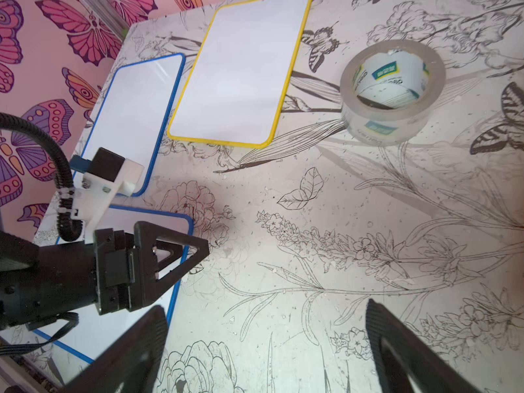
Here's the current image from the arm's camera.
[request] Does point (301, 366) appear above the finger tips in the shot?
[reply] no
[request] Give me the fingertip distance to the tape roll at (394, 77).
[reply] 31.5 centimeters
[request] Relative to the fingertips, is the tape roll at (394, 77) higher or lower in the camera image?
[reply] higher
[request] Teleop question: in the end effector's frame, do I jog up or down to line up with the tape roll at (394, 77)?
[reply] up
